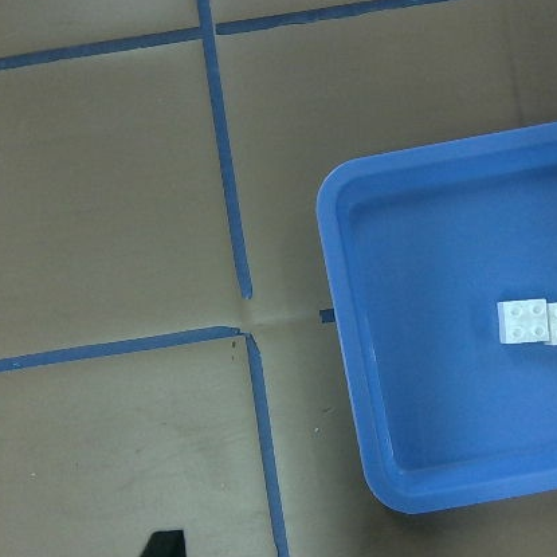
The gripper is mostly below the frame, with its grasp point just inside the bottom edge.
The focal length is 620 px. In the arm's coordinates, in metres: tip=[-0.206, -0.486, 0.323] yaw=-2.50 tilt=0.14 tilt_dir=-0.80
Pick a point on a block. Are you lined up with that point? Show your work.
Block: pixel (522, 320)
Going straight down, the gripper lands at: (355, 402)
Error right in the picture ≈ 0.127 m
Error up in the picture ≈ 0.058 m
Picture right, in the arm's axes = (cos(yaw), sin(yaw)) = (cos(-2.50), sin(-2.50)) = (-0.801, -0.598)
Picture up, in the arm's axes = (-sin(yaw), cos(yaw)) = (0.598, -0.801)
Move = error right × picture right + error up × picture up = 0.127 × (-0.801, -0.598) + 0.058 × (0.598, -0.801) = (-0.067, -0.122) m
New position = tip + move = (-0.206, -0.486) + (-0.067, -0.122) = (-0.273, -0.608) m
Length of the move = √((-0.067)² + (-0.122)²) = 0.139 m
Lined up (within 0.02 m)? 0.139 ≥ 0.02, so no
